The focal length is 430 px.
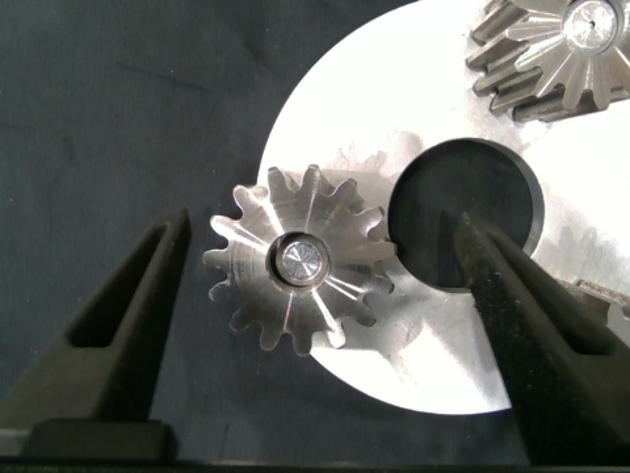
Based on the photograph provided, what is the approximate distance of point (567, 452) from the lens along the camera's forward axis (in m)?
0.077

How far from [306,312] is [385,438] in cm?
8.1

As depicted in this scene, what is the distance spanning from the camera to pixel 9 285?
14.9 centimetres

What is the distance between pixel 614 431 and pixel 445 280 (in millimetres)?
86

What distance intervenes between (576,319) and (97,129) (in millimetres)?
149

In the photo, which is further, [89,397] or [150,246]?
[150,246]

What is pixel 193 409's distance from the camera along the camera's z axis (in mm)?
158

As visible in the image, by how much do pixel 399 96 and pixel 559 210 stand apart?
0.217 feet

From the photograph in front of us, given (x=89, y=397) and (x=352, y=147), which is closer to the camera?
(x=89, y=397)

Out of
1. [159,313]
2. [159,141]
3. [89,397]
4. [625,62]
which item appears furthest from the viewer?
[159,141]

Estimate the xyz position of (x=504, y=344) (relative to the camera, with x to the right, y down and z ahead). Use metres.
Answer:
(0.043, 0.025, 0.100)

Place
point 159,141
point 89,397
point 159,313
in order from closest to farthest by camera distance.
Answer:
point 89,397 → point 159,313 → point 159,141

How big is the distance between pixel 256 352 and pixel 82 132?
3.93 inches

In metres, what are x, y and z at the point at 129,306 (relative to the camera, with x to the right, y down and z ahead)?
(-0.038, 0.014, 0.085)

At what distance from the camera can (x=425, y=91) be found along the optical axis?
13.9 cm

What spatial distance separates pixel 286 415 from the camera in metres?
0.160

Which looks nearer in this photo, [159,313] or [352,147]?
[159,313]

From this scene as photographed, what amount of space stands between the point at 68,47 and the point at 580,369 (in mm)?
169

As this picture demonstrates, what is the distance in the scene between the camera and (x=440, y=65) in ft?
0.451

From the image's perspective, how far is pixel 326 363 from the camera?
15.4cm

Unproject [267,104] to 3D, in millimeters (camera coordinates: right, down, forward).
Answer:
(-16, -44, 143)

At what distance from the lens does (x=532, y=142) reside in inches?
5.63

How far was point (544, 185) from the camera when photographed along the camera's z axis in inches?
5.72
